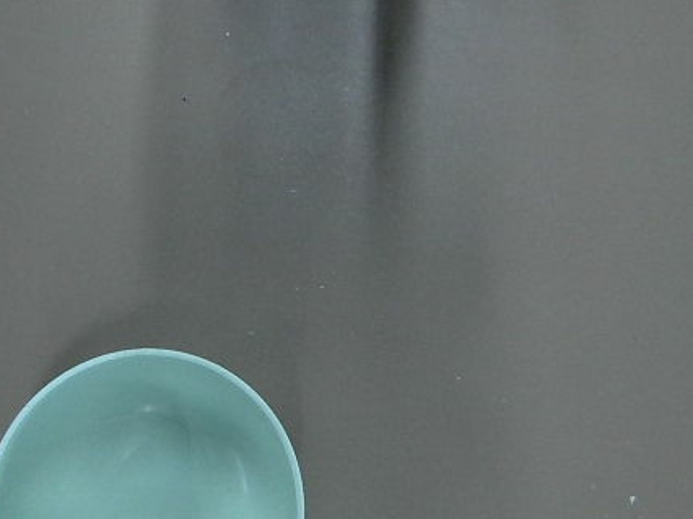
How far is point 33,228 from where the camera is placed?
386 mm

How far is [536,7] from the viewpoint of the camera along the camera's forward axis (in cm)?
42.6

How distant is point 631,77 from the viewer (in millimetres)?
421

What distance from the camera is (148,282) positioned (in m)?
0.384

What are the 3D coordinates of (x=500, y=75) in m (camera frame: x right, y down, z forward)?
(0.083, -0.100, 0.417)

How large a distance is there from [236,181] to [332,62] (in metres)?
0.085

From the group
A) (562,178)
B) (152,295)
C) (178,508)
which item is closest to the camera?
(178,508)

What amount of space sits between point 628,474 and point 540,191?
0.149m

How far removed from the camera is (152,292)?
1.257ft

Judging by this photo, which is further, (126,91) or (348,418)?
(126,91)

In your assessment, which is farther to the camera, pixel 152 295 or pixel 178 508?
pixel 152 295

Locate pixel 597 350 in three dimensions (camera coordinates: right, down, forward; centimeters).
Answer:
(12.7, 4.6, 39.0)

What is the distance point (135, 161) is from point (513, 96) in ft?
0.677

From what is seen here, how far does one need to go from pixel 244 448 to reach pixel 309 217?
123mm

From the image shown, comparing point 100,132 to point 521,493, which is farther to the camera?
point 100,132

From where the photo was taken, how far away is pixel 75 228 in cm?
38.7

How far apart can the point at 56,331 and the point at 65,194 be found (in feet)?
0.238

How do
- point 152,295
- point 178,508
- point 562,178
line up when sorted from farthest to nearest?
point 562,178, point 152,295, point 178,508

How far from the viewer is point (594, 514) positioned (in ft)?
1.224

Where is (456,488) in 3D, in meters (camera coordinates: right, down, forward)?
(0.054, 0.113, 0.372)

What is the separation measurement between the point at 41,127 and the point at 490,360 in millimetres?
267

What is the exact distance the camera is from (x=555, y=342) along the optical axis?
389 millimetres

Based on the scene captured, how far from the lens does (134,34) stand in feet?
1.349
